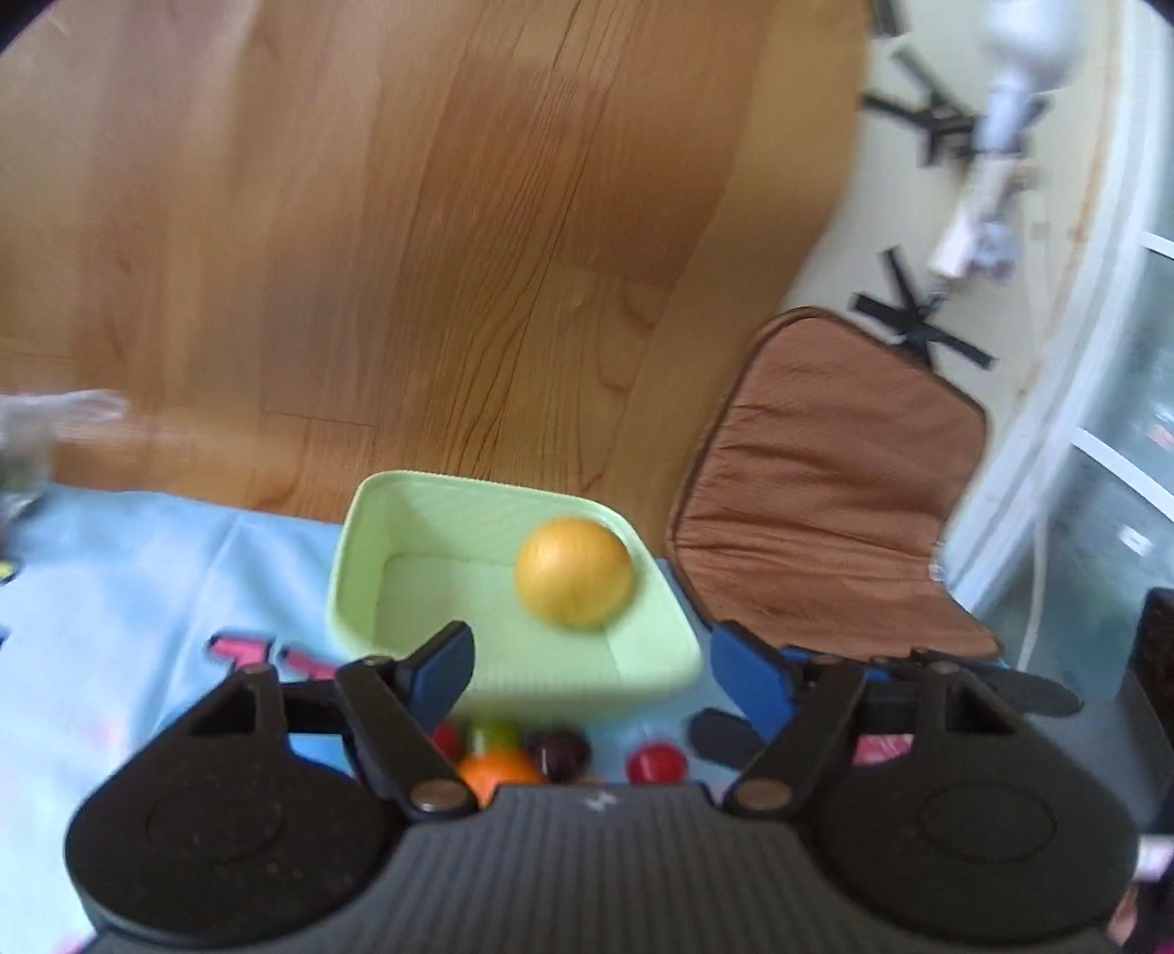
the wooden board depth (from camera) (cm): 27.2
width (the large yellow-orange citrus) (cm): 7.1
the large yellow-orange citrus at (573, 572) distance from the wooden board at (366, 219) (cm): 24.2
distance from camera to the cloth (cm): 21.2
distance between the brown cushion at (829, 499) and the cloth at (146, 587) (cm): 52.5
the large yellow-orange citrus distance from lens (cm): 29.8
